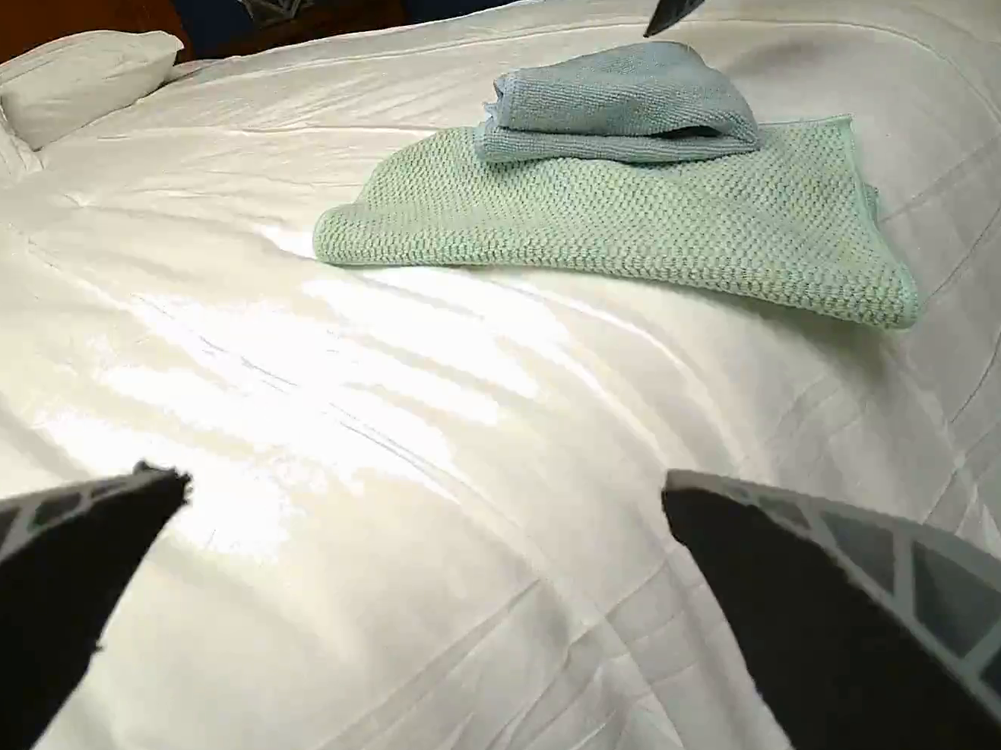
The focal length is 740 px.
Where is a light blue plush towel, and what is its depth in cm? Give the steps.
Position in the image: (643, 105)
Edge pixels: (494, 102), (745, 102)
Span in pixels = 745 - 494 = 251 px
Physical span ~ 13.0 cm
Distance from the camera = focal length * physical span / span in pixels = 740 * 13.0 / 251 = 38.3 cm
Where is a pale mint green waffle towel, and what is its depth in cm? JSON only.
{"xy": [771, 225], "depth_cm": 32.0}
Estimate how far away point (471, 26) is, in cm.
88.7
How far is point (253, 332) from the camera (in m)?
0.35
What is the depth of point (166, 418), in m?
0.31
